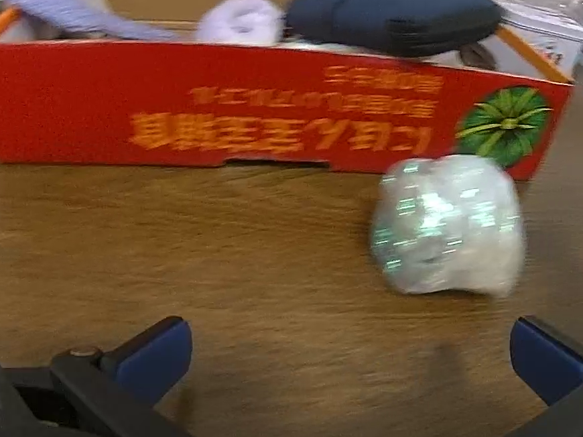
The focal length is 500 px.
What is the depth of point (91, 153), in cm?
23.2
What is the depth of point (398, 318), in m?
0.20
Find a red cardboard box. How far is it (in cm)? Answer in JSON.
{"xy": [220, 126], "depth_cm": 23.8}
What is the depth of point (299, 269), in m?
0.21
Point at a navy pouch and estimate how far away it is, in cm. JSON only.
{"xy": [395, 19], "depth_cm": 22.1}
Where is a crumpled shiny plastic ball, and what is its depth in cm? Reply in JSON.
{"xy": [448, 233], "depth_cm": 17.6}
